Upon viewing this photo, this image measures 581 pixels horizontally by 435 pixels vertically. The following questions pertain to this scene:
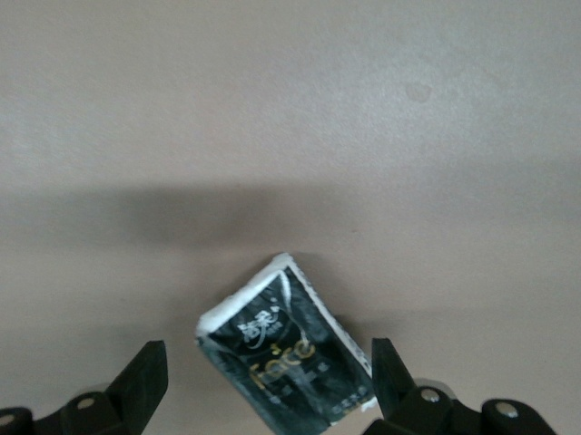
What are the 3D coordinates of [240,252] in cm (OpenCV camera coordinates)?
(-2.5, 1.6, 16.8)

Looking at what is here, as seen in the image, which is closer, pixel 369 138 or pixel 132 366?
pixel 132 366

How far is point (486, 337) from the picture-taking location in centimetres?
17.6

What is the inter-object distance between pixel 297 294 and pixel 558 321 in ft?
0.439

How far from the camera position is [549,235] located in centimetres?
16.7

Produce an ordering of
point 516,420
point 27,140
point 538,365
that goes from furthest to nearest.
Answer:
point 538,365
point 27,140
point 516,420

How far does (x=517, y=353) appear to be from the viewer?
0.582ft

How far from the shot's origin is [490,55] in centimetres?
15.2

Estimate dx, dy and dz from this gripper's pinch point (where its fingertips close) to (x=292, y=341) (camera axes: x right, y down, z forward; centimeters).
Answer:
(1.1, -0.3, -0.3)

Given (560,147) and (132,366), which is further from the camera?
(560,147)

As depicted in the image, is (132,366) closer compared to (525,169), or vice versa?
(132,366)

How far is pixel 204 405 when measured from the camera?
0.183 m

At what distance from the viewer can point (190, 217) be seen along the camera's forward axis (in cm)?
16.5

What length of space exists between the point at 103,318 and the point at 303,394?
10.6 centimetres

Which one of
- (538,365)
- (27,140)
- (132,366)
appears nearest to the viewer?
(132,366)

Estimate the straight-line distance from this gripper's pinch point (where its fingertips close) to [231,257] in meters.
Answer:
0.045

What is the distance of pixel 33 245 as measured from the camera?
0.168 m

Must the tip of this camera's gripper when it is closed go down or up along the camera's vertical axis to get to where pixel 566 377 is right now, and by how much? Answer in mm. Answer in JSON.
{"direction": "down", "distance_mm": 22}

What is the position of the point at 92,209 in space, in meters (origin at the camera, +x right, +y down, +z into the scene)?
(-0.094, -0.004, 0.164)

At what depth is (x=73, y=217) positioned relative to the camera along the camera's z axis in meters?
0.165

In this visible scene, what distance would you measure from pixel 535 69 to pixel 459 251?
87mm

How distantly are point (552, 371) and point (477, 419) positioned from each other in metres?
0.115

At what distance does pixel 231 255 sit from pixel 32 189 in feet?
0.320

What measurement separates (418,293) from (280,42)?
13.4 centimetres

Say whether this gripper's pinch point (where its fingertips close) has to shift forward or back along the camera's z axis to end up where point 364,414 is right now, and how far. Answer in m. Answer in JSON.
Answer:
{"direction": "forward", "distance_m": 0.025}

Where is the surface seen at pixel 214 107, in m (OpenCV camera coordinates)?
(-0.035, -0.050, 0.156)

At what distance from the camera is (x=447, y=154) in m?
0.160
